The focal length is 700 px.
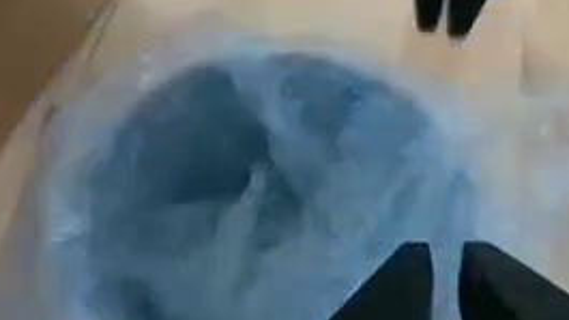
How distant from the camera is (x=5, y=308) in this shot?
0.812 ft

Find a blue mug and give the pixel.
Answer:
(207, 187)

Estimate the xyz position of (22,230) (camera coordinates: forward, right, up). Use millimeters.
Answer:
(261, -91, -25)

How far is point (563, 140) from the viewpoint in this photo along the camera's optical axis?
270 millimetres

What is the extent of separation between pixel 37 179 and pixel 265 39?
4.18 inches

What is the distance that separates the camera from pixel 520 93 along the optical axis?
283 millimetres

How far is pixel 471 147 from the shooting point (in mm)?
271

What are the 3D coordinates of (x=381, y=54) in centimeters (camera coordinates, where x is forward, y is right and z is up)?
(29.7, 4.2, 4.5)

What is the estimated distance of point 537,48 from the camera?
29.6cm

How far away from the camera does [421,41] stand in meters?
0.300

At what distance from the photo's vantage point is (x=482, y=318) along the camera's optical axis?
8.6cm

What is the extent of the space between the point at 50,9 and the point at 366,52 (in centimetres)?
12.6

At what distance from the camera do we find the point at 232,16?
1.022 feet

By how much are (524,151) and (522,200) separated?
0.074 ft
